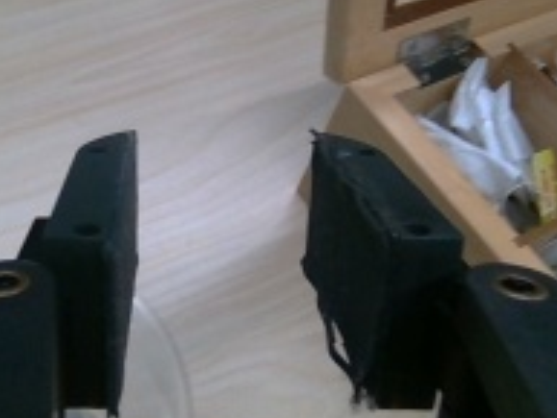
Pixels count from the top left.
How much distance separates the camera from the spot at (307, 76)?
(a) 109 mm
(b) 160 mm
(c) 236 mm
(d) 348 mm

d

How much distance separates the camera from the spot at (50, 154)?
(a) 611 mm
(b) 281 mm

b

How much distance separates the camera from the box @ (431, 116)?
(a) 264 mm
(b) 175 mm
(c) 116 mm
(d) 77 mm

a

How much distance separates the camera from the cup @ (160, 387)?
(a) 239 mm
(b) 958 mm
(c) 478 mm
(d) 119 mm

a

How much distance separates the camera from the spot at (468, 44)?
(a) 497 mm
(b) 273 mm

b

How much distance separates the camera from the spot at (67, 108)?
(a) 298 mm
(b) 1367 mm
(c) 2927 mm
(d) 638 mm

a

